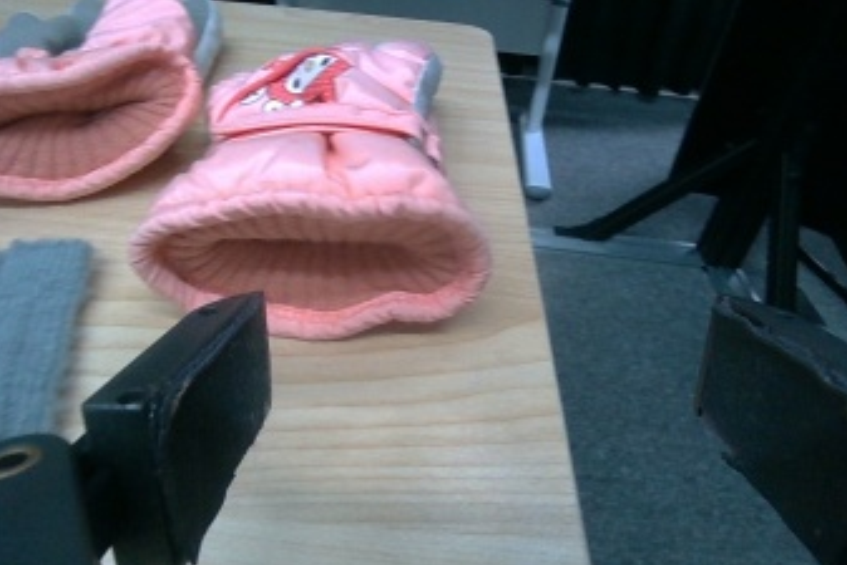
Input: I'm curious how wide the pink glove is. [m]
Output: 0.081 metres
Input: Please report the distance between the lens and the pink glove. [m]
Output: 0.138 metres
